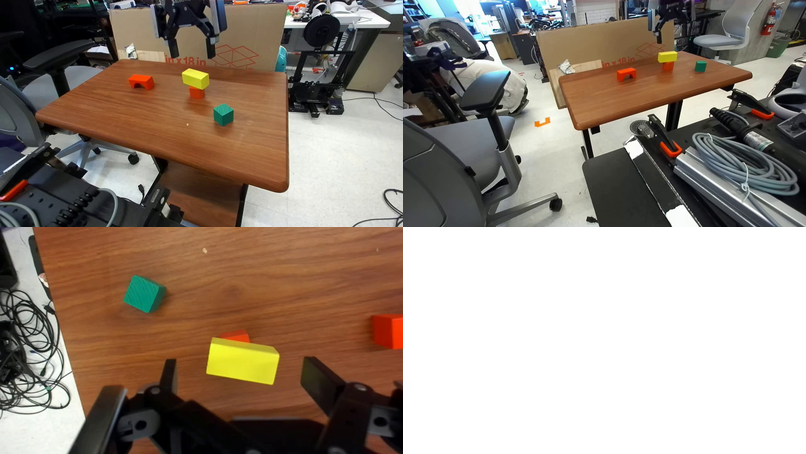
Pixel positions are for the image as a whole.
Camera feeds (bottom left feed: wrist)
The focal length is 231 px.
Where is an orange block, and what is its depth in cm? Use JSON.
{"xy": [382, 331], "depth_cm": 22.8}
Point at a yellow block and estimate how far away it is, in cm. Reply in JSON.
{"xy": [243, 361], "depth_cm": 20.2}
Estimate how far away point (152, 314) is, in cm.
27.5
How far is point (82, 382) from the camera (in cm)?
30.8
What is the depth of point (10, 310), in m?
1.173
